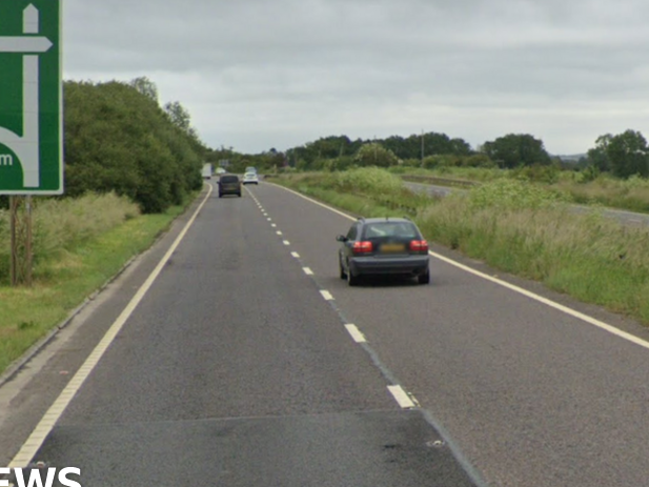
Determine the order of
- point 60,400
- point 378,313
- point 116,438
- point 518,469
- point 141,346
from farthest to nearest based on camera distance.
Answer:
1. point 378,313
2. point 141,346
3. point 60,400
4. point 116,438
5. point 518,469

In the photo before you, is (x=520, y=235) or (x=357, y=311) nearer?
(x=357, y=311)

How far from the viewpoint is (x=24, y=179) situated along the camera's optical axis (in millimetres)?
20577

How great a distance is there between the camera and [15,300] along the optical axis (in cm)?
2002

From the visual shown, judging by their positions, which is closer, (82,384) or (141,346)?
(82,384)

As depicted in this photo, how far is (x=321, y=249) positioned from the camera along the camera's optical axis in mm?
35221

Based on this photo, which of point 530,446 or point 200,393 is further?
point 200,393

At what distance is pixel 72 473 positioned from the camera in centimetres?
806

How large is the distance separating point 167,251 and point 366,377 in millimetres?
24336

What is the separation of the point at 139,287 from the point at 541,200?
17.8 metres

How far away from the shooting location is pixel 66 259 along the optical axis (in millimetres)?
27763

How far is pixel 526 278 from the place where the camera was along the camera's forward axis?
79.0ft

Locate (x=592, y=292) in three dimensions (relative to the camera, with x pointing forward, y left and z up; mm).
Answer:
(19431, -4614, -851)

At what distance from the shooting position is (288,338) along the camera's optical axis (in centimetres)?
1528

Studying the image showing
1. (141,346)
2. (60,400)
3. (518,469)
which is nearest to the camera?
(518,469)

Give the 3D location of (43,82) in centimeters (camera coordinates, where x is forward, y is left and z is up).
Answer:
(2077, 520, 298)

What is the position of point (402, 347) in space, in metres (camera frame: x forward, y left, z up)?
(14.12, -0.98, -1.31)

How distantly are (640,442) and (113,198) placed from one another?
4769 cm

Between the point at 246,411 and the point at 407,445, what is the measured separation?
6.66ft

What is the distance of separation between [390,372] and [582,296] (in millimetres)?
8264

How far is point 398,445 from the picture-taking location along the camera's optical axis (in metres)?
8.70

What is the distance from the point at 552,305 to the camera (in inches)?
740

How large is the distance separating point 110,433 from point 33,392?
2489 mm
